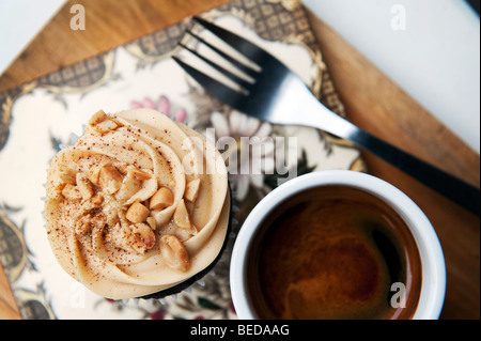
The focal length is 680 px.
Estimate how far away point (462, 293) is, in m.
0.27
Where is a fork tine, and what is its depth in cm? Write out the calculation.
Position in the image: (238, 43)
Edges: (194, 17), (273, 62)
Size in pixels = √((273 - 194)² + (62 - 17)²) = 91 px
True size ≈ 3.6 cm
Distance = focal length × true size / size in pixels = 680 × 3.6 / 91 = 26.9 cm
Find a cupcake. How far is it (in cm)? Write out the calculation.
Position in the image: (137, 205)
Edges: (103, 295), (171, 120)
Size in pixels = √((171 - 103)² + (295 - 120)²) = 188 px
True size ≈ 6.5 cm
Distance = focal length × true size / size in pixels = 680 × 6.5 / 188 = 23.5 cm
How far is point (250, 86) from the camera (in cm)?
26.5
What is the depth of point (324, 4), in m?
0.28
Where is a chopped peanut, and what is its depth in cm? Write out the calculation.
Position in the image: (174, 252)
Edges: (164, 236), (185, 270)
Size in pixels = √((185 - 164)² + (270 - 236)²) = 40 px
True size ≈ 1.4 cm
Distance = focal length × true size / size in pixels = 680 × 1.4 / 40 = 23.8 cm
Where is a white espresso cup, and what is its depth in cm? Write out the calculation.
Position in the image: (362, 185)
Edges: (238, 234), (437, 241)
Size in pixels = √((437 - 238)² + (241 - 234)²) = 199 px
True size ≈ 6.0 cm
Distance = focal length × true size / size in pixels = 680 × 6.0 / 199 = 20.5 cm
